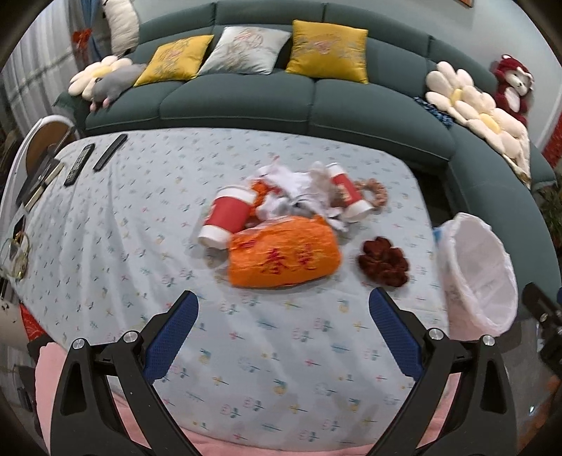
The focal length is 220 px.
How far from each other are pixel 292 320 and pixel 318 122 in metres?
0.757

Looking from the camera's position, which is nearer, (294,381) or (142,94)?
(294,381)

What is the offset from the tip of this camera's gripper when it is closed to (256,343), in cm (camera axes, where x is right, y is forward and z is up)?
(-3.1, 10.3, -10.5)

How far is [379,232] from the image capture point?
0.335 m

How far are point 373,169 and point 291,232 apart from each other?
283 mm

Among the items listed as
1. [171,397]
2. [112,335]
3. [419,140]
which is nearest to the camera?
[171,397]

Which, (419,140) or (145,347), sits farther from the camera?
(419,140)

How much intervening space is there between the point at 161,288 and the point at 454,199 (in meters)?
1.049

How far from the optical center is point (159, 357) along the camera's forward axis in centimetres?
6.7

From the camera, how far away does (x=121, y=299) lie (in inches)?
9.51

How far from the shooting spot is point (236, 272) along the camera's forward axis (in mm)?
256

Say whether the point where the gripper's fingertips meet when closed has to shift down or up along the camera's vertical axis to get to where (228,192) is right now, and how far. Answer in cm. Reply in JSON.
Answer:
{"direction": "up", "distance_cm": 8.5}

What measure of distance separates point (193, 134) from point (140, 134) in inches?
7.56

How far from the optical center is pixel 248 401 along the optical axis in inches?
7.47

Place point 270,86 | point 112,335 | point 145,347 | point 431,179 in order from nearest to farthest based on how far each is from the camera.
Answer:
point 145,347 → point 112,335 → point 270,86 → point 431,179

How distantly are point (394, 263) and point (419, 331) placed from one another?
24.1 centimetres

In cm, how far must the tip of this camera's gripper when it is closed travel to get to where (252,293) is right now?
15.4

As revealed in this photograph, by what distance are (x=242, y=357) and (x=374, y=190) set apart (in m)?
0.353

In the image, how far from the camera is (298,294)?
0.273m

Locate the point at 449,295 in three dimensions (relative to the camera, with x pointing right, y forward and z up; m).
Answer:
(0.280, 0.269, -0.113)

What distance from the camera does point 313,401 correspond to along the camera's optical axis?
193 mm

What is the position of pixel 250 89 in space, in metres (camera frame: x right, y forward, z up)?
(-0.136, 0.788, 0.595)

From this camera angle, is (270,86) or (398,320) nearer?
(398,320)

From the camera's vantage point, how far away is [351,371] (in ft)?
0.703

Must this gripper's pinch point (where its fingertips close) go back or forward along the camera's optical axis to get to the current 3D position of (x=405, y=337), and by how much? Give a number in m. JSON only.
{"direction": "back", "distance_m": 0.059}

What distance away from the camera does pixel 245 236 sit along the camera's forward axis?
0.264 meters

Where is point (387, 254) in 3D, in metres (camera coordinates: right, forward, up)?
(0.156, 0.291, -0.039)
